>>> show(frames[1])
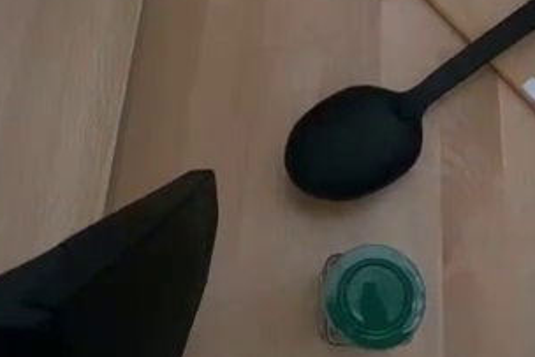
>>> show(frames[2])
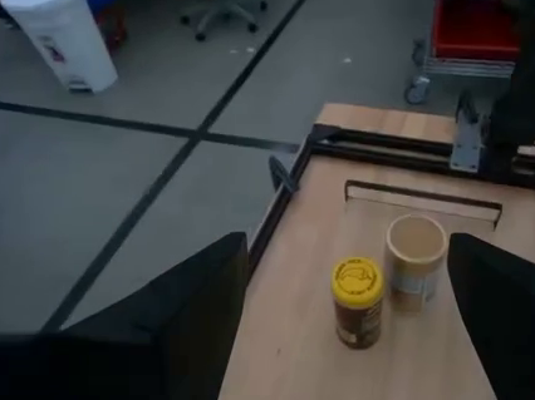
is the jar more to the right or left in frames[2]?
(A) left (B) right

B

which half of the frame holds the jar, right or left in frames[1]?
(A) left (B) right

B

